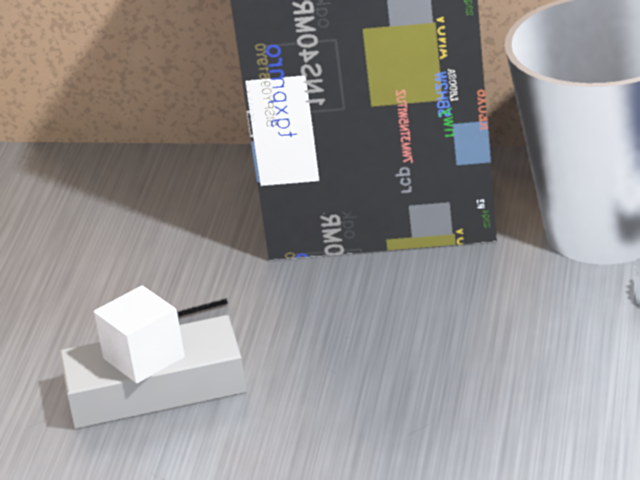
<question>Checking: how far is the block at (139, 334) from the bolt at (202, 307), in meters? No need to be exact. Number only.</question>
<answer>0.08</answer>
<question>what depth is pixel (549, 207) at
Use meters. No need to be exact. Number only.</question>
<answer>0.97</answer>
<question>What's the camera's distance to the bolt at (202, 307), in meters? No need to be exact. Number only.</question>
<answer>0.97</answer>
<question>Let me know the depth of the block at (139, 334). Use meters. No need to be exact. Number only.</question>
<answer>0.89</answer>
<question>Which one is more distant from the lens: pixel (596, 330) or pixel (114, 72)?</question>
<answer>pixel (114, 72)</answer>
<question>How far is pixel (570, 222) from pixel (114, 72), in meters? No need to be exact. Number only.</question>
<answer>0.25</answer>
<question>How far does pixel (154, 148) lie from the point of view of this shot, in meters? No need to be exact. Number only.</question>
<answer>1.09</answer>
